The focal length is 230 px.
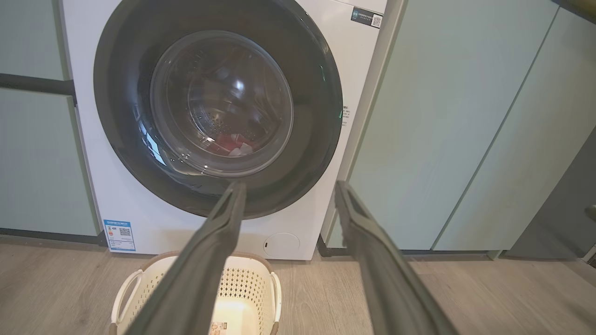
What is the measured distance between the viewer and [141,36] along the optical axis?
409mm

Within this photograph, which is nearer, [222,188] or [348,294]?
[222,188]

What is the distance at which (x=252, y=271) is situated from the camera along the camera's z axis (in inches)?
22.79

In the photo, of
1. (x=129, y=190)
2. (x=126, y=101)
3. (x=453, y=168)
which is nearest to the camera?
(x=126, y=101)

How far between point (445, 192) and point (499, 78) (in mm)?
350

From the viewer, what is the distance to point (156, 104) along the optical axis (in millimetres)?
491

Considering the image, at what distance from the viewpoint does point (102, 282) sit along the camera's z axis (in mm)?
593

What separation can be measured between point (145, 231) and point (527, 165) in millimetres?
1193

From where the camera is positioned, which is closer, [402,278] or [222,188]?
[402,278]

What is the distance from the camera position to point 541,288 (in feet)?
2.822

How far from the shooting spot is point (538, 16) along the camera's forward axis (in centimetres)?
50.7

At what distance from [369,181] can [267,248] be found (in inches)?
14.43

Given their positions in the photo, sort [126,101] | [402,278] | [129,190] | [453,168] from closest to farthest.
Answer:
[402,278], [126,101], [129,190], [453,168]

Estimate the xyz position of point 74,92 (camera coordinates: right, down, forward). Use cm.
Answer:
(-46.2, -14.3, 45.4)

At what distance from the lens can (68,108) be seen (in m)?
0.462

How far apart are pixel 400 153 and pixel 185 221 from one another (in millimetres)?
612

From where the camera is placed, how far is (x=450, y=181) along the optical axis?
697 mm

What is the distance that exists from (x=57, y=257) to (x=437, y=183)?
1.153 m

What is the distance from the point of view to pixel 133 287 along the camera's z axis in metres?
0.462

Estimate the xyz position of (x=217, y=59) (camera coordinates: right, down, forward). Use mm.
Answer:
(-166, -212, 473)

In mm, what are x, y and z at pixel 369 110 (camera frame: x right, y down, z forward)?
(174, -120, 550)

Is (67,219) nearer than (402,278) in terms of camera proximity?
No

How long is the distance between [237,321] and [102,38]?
67.0 centimetres
